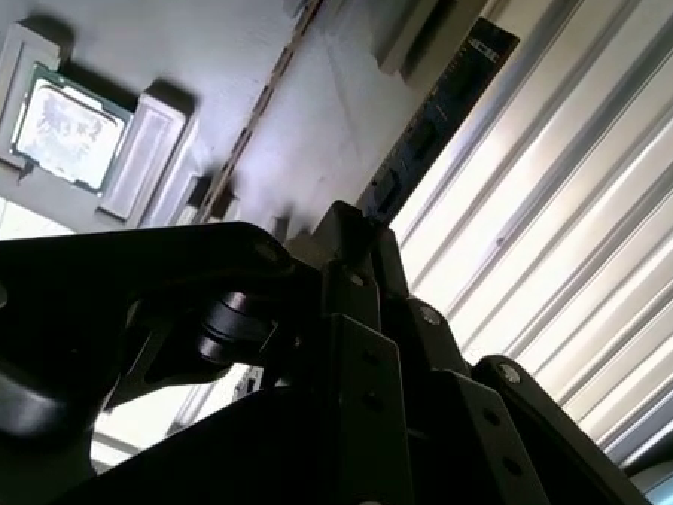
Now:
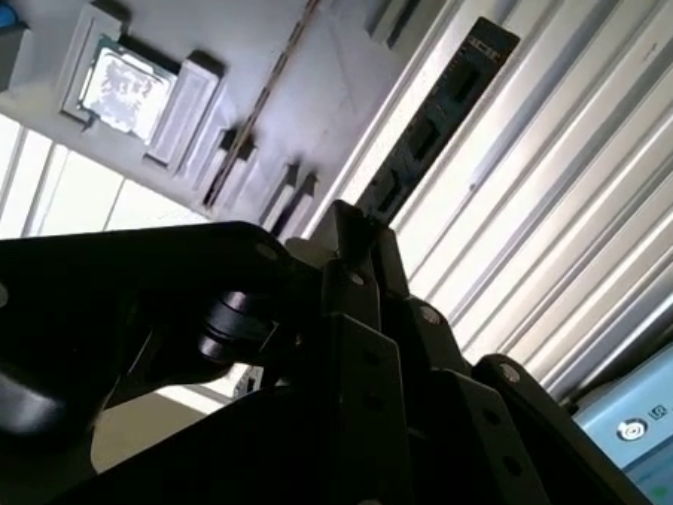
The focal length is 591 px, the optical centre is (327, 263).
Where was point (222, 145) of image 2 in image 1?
[192, 198]
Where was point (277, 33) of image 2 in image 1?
[260, 60]
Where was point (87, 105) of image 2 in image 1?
[21, 148]
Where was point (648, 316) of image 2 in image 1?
out of view
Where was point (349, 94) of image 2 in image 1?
[351, 134]
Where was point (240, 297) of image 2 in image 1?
on the gripper
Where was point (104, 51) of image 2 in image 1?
[40, 83]
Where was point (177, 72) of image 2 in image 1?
[134, 109]
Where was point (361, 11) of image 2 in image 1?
[366, 31]
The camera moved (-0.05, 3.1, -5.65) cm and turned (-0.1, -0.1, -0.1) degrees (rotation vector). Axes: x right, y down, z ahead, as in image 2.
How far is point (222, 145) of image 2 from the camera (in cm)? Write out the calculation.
Same point in image 1: (192, 198)
Lens distortion: small
With the camera's turn undone = (192, 198) rotated by (0.1, 0.1, 0.1) degrees = (193, 197)
Disparity in y = 197 - 145 = 52 px
Pixels from centre = 197 - 263 = -66 px
Depth = (focal length · move down - pixels from centre · move ahead) / disparity = (591 · 3.1 - (-66) · (-5.65)) / 52 = (1832.1 - 372.9) / 52 = 1459.2 / 52 = 28.1 cm
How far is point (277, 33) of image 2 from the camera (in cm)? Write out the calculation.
Same point in image 1: (260, 60)
Lens distortion: small
With the camera's turn undone = (260, 60) rotated by (0.1, 0.1, 0.1) degrees = (261, 59)
Disparity in y = 59 - 33 = 26 px
Pixels from centre = 59 - 263 = -204 px
Depth = (focal length · move down - pixels from centre · move ahead) / disparity = (591 · 3.1 - (-204) · (-5.65)) / 26 = (1832.1 - 1152.6) / 26 = 679.5 / 26 = 26.1 cm
